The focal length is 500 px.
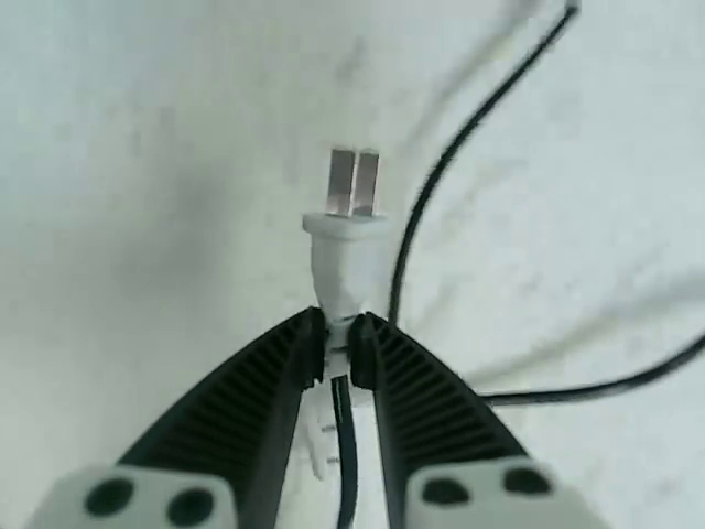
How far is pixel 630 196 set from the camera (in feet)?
0.592

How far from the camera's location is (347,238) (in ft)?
0.413

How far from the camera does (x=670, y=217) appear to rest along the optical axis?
18.3cm

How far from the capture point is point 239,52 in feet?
0.545

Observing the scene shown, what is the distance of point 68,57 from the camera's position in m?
0.165

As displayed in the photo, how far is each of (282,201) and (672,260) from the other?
0.146 metres

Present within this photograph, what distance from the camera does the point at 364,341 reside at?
121 millimetres

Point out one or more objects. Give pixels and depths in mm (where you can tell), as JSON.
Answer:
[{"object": "white plug", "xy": [343, 255], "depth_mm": 128}, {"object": "black cable", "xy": [458, 141]}]

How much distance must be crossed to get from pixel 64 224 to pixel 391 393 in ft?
0.458

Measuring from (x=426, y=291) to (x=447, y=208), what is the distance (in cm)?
3.2

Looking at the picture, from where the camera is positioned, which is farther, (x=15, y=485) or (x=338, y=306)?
(x=15, y=485)

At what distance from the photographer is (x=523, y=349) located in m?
0.191

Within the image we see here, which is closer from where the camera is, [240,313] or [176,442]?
[176,442]

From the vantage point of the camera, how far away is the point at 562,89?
6.76 inches

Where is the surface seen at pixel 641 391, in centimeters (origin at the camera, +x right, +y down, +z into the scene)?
(11.0, 5.0, 19.6)

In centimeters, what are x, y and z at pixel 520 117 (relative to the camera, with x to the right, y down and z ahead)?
(5.5, -5.1, 17.3)

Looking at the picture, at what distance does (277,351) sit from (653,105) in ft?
0.509

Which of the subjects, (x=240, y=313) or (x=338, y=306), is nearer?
(x=338, y=306)
